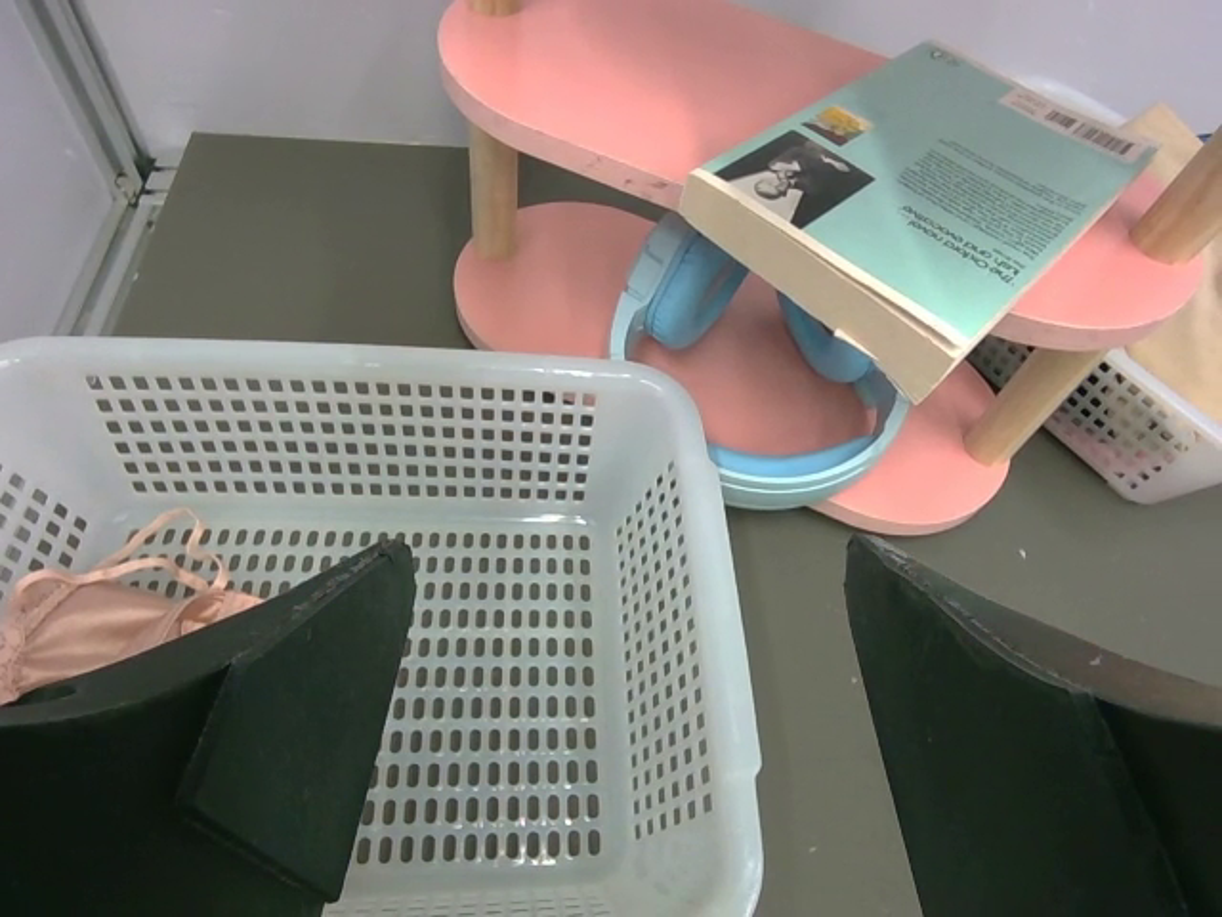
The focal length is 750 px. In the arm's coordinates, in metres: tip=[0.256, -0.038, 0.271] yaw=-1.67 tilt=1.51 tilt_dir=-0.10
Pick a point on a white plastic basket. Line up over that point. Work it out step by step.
White plastic basket: at (566, 772)
Where the gripper would land: (560, 816)
Error right in the image ≈ 0.002 m
Error up in the image ≈ 0.020 m
Image right, in the arm's axes = (cos(yaw), sin(yaw)) = (cos(-1.67), sin(-1.67)) = (-0.099, -0.995)
Image up, in the arm's axes = (-sin(yaw), cos(yaw)) = (0.995, -0.099)
Move = error right × image right + error up × image up = 0.002 × (-0.099, -0.995) + 0.020 × (0.995, -0.099) = (0.020, -0.004) m
Target = tip + move = (0.256, -0.038) + (0.020, -0.004) = (0.276, -0.042) m
Length of the move = √(0.020² + (-0.004)²) = 0.02040 m
Lined up to begin with (within 0.02 m)? 0.02040 ≥ 0.02, so no
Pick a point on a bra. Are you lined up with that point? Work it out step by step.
Bra: at (69, 625)
Where the gripper would land: (560, 816)
Error right in the image ≈ -0.226 m
Error up in the image ≈ 0.061 m
Image right, in the arm's axes = (cos(yaw), sin(yaw)) = (cos(-1.67), sin(-1.67)) = (-0.099, -0.995)
Image up, in the arm's axes = (-sin(yaw), cos(yaw)) = (0.995, -0.099)
Move = error right × image right + error up × image up = -0.226 × (-0.099, -0.995) + 0.061 × (0.995, -0.099) = (0.083, 0.219) m
Target = tip + move = (0.256, -0.038) + (0.083, 0.219) = (0.339, 0.181) m
Length of the move = √(0.083² + 0.219²) = 0.234 m
Lined up (within 0.02 m)? 0.234 ≥ 0.02, so no
